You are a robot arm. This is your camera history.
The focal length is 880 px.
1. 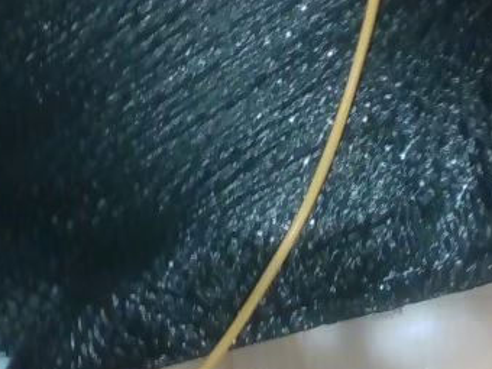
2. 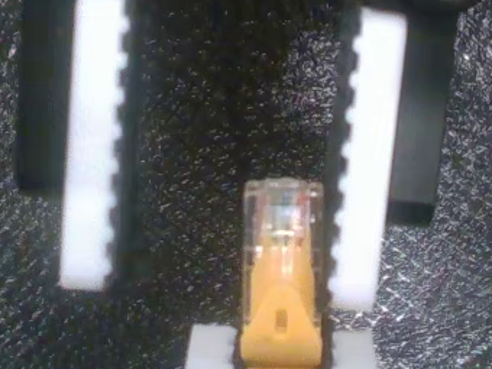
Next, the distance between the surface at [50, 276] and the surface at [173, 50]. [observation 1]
14.1 centimeters
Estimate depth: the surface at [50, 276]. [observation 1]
48.4 centimeters
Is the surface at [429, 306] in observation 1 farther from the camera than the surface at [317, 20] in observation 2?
Yes
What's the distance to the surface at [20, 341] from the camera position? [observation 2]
44.8 centimeters
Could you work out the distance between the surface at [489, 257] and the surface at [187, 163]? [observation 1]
17.0 centimeters
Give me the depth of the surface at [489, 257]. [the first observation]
46.4 centimeters
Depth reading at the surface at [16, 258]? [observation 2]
45.0 centimeters
